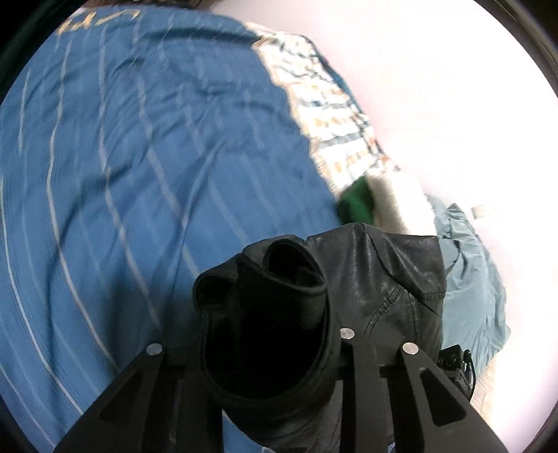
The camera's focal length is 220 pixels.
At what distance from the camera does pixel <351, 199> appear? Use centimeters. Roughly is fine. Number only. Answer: 43
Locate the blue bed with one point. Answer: <146, 167>
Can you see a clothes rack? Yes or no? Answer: no
